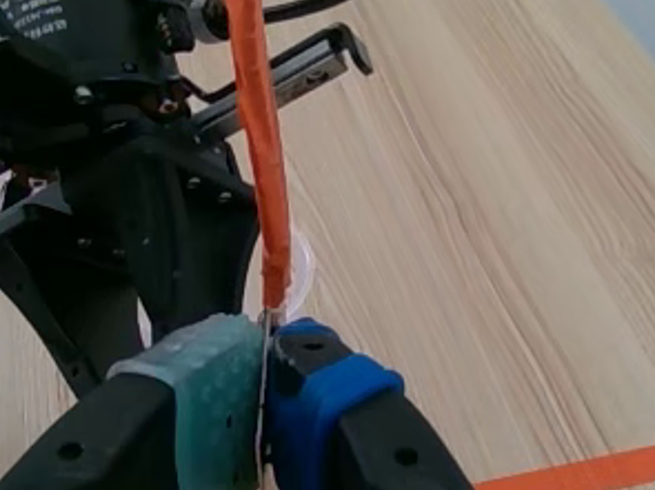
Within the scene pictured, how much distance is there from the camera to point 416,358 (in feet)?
1.599

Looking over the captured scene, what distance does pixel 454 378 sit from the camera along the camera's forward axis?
477mm

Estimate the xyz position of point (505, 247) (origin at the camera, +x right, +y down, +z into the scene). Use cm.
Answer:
(11.3, 0.2, 55.4)

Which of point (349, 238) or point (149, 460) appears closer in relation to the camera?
point (149, 460)

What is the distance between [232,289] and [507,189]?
1.250 feet

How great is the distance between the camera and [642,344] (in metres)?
0.498

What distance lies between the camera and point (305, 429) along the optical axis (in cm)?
10.3

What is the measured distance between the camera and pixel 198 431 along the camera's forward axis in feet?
0.346

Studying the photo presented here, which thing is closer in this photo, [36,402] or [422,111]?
[36,402]

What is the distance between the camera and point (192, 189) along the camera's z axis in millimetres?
235

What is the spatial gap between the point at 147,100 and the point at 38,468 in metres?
0.173

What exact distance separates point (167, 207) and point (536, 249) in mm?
371

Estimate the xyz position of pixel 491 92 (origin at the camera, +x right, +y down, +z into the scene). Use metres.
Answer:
(0.126, -0.116, 0.675)

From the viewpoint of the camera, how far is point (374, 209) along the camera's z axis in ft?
1.890

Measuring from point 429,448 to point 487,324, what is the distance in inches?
16.70

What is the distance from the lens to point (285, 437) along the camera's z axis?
0.367 feet

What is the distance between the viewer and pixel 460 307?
0.516 meters

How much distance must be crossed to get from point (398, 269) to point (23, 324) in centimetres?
22.3

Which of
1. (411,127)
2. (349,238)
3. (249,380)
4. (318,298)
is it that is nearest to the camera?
(249,380)

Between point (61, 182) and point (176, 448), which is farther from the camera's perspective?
point (61, 182)

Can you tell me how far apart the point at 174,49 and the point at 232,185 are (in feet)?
0.152

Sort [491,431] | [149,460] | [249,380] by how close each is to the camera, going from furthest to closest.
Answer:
[491,431], [249,380], [149,460]

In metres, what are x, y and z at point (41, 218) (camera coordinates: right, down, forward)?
(-0.076, -0.007, 0.233)
